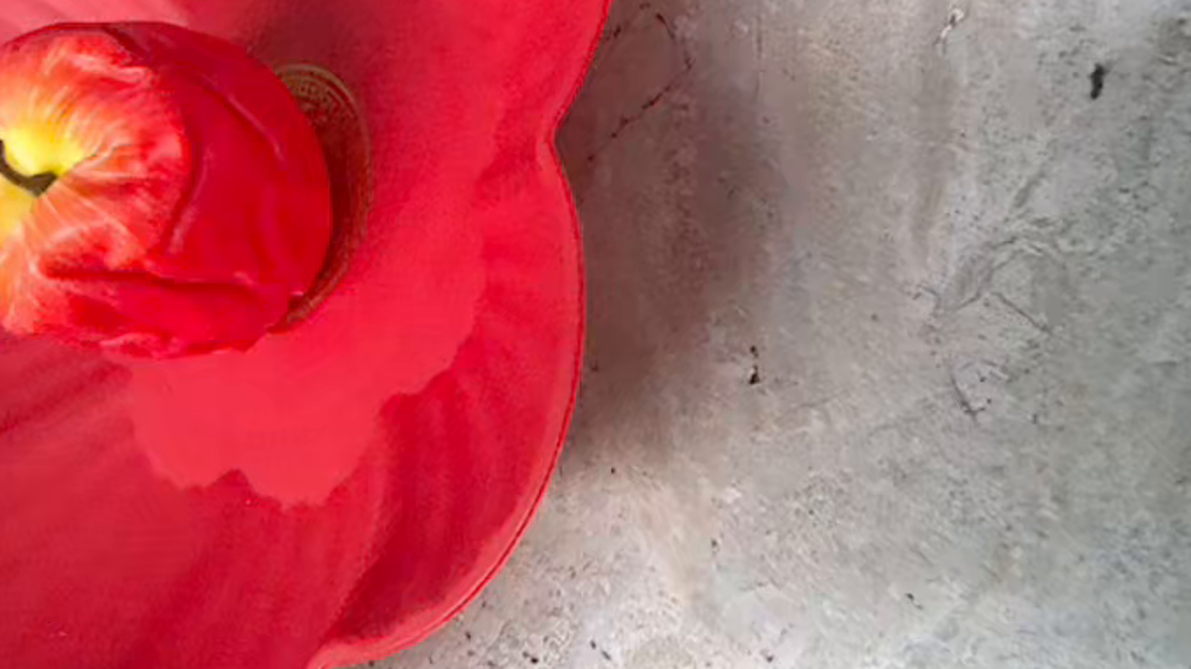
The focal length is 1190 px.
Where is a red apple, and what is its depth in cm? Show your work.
Pixel: (131, 175)
Edge pixels: (135, 23), (135, 354)
Span in the image = 354 - 23 = 331 px
Actual span ≈ 6.2 cm
Depth = focal length * actual span / span in the image = 1190 * 6.2 / 331 = 22.3 cm
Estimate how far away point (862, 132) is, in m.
0.217
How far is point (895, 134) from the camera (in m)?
0.214
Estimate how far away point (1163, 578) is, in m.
0.179
